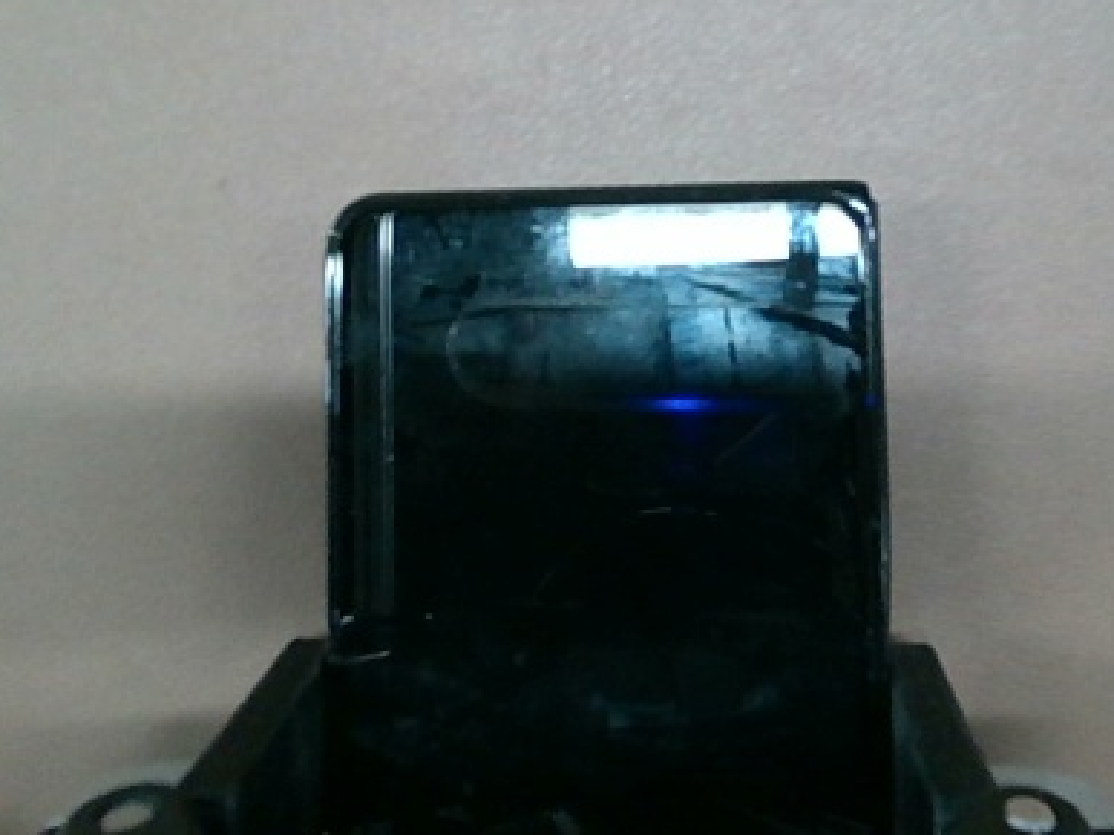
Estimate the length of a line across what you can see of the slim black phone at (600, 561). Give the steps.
Physical span ≈ 6.8 cm
Edge pixels: (331, 564), (883, 558)
Apparent span = √((883 − 331)² + (564 − 558)²) = 552 px
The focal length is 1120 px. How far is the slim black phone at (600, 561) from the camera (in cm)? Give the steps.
Distance from the camera = focal length × physical span / apparent span = 1120 × 6.8 / 552 = 13.8 cm
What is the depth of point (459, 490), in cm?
13.6
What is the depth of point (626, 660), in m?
0.135
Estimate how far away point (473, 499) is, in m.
0.136
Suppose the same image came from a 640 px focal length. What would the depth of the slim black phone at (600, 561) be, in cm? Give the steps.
Distance from the camera = focal length × physical span / apparent span = 640 × 6.8 / 552 = 7.9 cm
